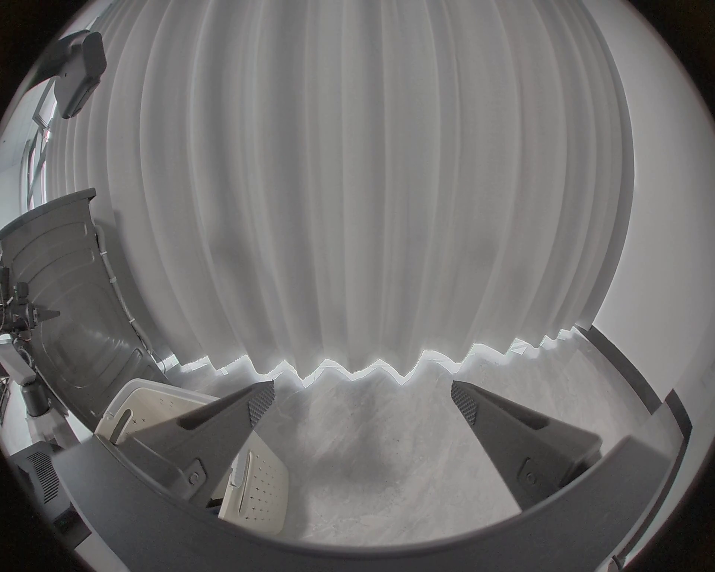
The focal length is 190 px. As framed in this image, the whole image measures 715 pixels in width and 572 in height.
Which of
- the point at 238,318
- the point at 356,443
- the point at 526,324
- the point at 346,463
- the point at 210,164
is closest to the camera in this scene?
the point at 210,164

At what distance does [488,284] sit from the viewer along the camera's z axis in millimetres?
542

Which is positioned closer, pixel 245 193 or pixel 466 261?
pixel 245 193

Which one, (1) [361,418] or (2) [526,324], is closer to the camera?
(1) [361,418]

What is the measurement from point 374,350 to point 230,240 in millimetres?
598

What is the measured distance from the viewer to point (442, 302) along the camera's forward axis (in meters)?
0.653

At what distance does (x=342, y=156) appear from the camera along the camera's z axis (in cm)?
39.5

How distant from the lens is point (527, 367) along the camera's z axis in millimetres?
663

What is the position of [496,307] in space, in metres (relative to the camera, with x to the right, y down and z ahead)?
(0.524, 0.080, 0.634)

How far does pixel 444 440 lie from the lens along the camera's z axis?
1.550 feet

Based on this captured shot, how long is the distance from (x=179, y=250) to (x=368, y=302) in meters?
0.641

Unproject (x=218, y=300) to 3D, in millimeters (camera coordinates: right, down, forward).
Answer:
(-527, 55, 638)

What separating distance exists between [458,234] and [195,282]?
881 millimetres

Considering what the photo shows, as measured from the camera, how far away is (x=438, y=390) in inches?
25.38

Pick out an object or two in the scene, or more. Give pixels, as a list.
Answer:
- basket (148, 401)

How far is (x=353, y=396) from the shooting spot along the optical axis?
647 millimetres

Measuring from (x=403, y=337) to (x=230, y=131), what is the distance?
799 mm

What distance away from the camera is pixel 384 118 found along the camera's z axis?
360mm
